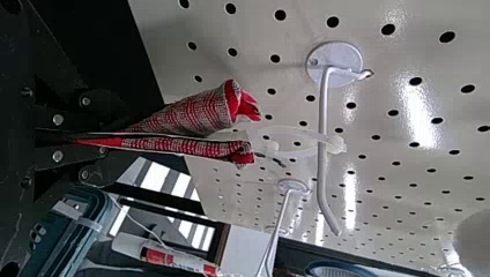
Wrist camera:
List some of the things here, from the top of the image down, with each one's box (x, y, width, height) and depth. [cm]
1. white metal hook: [306, 42, 67, 193]; 15.3 cm
2. white red tube: [112, 233, 108, 44]; 40.6 cm

